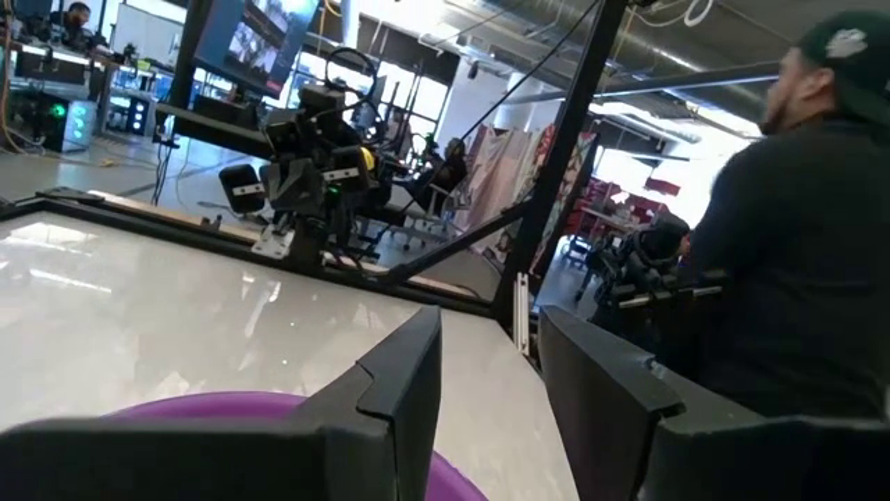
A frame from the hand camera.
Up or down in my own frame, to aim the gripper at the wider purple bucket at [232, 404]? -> Down.
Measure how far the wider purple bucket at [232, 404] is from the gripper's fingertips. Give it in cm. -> Roughly 10.2 centimetres.
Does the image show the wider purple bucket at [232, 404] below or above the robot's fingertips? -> Below.
